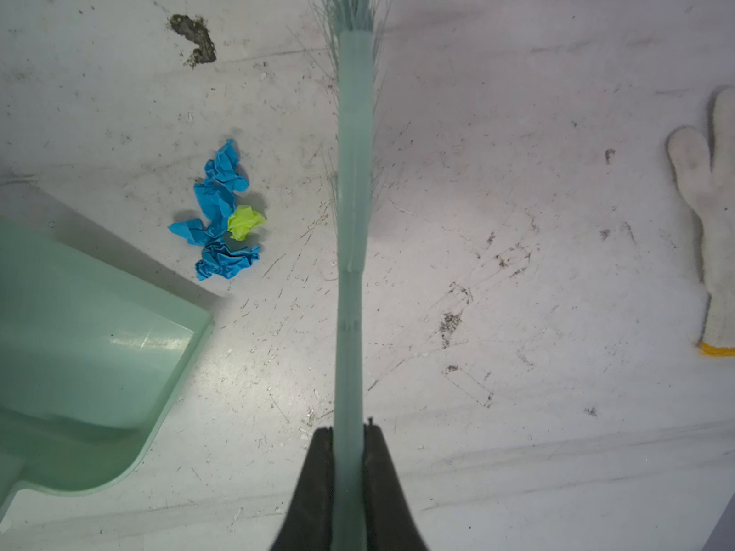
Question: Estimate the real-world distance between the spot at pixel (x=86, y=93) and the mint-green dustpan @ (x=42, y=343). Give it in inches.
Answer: Going straight from the spot at pixel (x=86, y=93) to the mint-green dustpan @ (x=42, y=343) covers 6.0 in.

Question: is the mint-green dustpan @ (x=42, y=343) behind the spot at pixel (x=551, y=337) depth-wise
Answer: no

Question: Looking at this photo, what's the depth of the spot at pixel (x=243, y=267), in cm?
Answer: Measured from the camera, the spot at pixel (x=243, y=267) is 20.7 cm away.

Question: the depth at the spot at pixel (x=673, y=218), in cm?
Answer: From the viewpoint of this photo, the spot at pixel (x=673, y=218) is 26.8 cm away.

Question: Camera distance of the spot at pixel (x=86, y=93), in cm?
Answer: The spot at pixel (x=86, y=93) appears at a camera distance of 17.7 cm.

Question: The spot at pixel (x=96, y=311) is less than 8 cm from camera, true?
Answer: no

